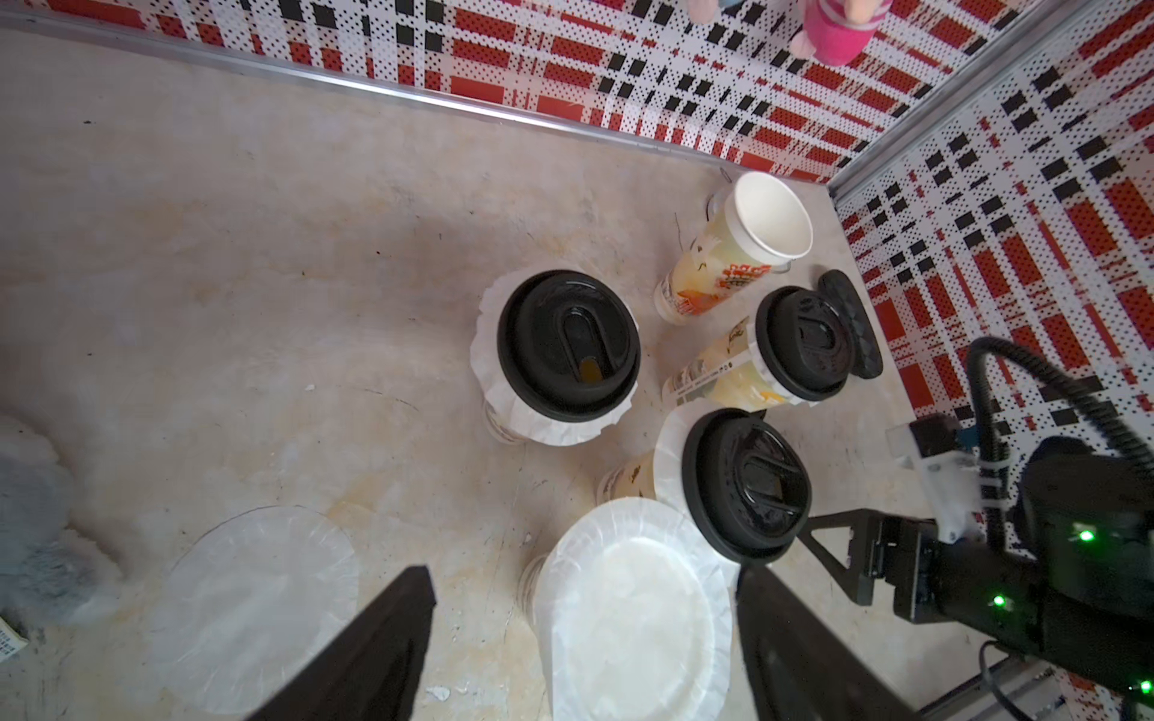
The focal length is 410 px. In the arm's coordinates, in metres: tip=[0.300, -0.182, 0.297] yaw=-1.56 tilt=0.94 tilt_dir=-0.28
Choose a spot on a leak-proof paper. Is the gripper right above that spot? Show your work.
Leak-proof paper: pixel (630, 599)
Where the gripper would land: (459, 559)
Error right in the picture: about 0.072 m
Error up in the picture: about -0.015 m
Picture right, in the arm's axes = (cos(yaw), sin(yaw)) = (cos(-1.56), sin(-1.56)) = (0.011, -1.000)
Picture up, in the arm's axes = (-sin(yaw), cos(yaw)) = (1.000, 0.011)
Move = error right * picture right + error up * picture up = 0.072 * (0.011, -1.000) + (-0.015) * (1.000, 0.011) = (-0.014, -0.072) m
Goal = tip + move = (0.300, -0.182) + (-0.014, -0.072) = (0.286, -0.254) m
Distance to move = sqrt((-0.014)^2 + (-0.072)^2) = 0.073 m
Lined up (within 0.02 m)? 0.073 >= 0.02, so no
